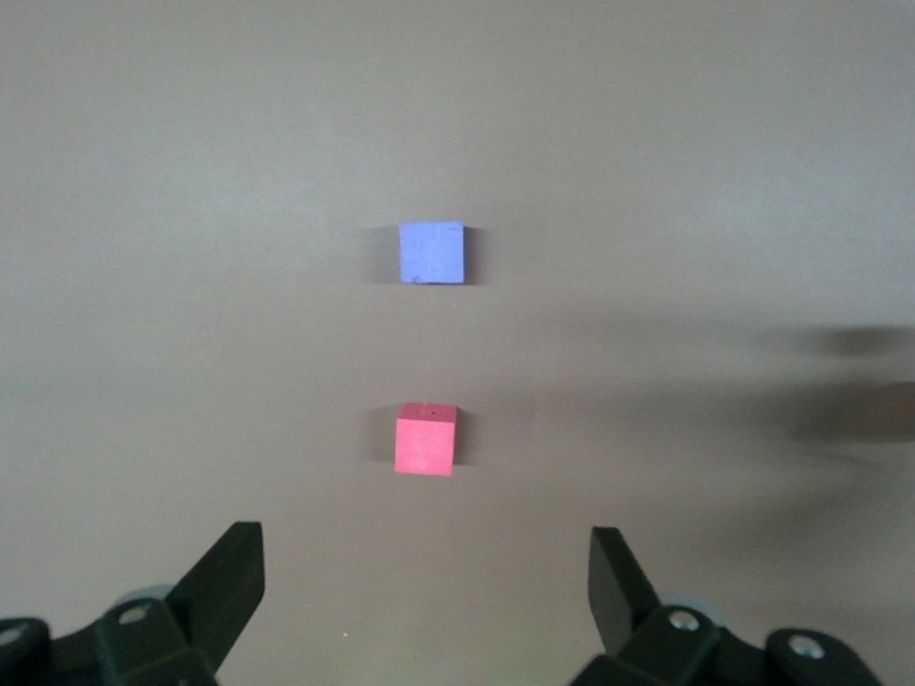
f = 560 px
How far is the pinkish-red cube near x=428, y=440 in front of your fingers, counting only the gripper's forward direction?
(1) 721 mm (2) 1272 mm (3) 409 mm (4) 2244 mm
(3) 409 mm
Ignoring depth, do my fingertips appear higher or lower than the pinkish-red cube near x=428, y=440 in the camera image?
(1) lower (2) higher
(1) lower
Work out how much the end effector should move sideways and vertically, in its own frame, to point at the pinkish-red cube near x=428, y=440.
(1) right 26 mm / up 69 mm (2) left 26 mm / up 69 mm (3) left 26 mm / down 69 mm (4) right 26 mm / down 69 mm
(3) left 26 mm / down 69 mm
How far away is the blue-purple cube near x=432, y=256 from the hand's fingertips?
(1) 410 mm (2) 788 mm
(1) 410 mm
